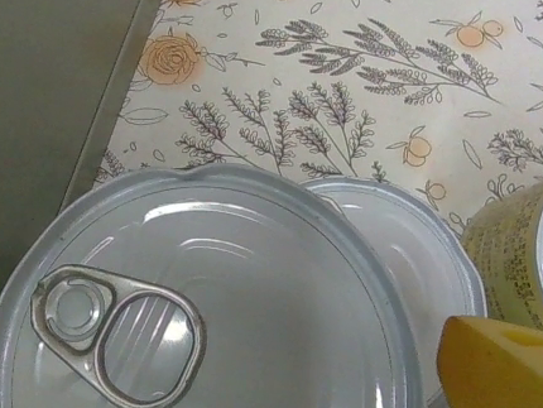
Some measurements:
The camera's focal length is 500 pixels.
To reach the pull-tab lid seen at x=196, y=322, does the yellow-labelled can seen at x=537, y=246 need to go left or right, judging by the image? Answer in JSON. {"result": "left"}
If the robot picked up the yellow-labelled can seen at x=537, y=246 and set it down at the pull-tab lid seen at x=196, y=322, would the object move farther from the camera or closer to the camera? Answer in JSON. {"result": "closer"}
